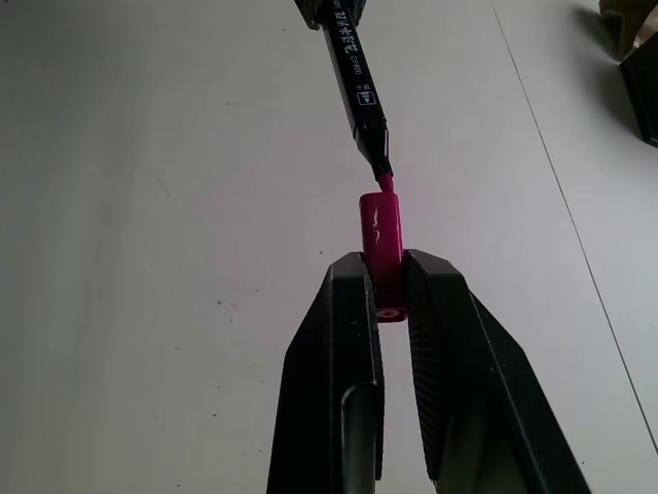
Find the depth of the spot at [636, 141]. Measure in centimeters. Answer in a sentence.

From the viewpoint of this photo, the spot at [636, 141] is 36.9 cm away.

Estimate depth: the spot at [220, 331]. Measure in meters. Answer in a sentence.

The depth of the spot at [220, 331] is 0.201 m.

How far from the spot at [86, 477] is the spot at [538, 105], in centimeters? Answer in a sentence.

The real-world distance between the spot at [538, 105] and the spot at [86, 477] is approximately 39.7 cm.

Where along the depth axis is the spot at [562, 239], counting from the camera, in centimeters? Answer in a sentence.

From the viewpoint of this photo, the spot at [562, 239] is 27.6 cm away.

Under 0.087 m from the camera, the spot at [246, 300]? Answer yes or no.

no

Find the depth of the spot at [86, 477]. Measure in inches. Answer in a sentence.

The camera sees the spot at [86, 477] at a depth of 6.4 in.

